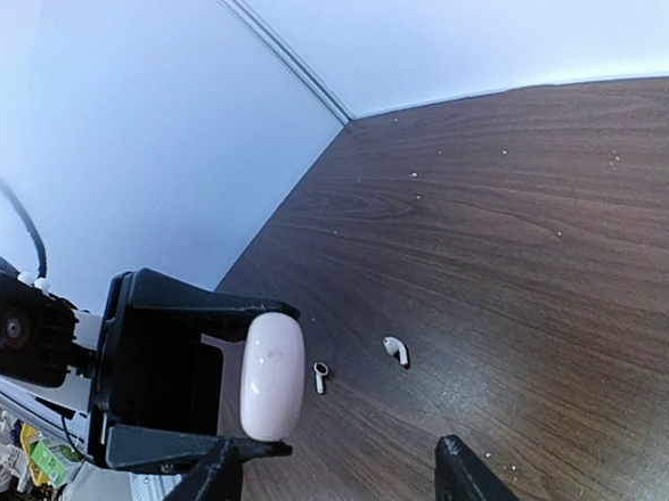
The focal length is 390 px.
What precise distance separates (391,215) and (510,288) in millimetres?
222

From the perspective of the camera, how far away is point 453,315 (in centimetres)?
32.7

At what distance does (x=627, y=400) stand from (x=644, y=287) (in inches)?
3.26

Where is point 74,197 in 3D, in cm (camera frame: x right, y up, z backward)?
(-51.5, 10.6, -64.4)

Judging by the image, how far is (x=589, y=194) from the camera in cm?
29.4

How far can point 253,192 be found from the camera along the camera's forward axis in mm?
836

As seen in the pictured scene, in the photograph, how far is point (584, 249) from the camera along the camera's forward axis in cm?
26.8

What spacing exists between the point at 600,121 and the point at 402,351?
12.52 inches

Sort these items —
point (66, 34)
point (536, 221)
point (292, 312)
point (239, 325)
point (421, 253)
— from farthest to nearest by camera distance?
point (66, 34) > point (421, 253) > point (536, 221) > point (239, 325) > point (292, 312)

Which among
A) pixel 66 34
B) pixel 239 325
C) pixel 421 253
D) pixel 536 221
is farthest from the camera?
pixel 66 34

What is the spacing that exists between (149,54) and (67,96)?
0.192 m

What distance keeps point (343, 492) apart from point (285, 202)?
0.614 metres

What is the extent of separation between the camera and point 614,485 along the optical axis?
0.503 feet

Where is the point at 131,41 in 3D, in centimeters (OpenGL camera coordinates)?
(-42.0, 43.5, -64.5)

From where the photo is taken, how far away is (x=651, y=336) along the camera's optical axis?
19.0cm

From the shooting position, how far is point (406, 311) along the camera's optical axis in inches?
14.58

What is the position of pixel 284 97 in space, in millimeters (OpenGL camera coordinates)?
(-115, 352, -837)

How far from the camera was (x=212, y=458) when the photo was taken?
77 millimetres

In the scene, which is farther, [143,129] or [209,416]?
[143,129]

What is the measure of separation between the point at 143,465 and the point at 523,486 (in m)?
0.217

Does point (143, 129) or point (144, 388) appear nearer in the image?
point (144, 388)

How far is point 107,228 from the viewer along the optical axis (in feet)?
2.259

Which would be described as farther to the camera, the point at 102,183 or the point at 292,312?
the point at 102,183
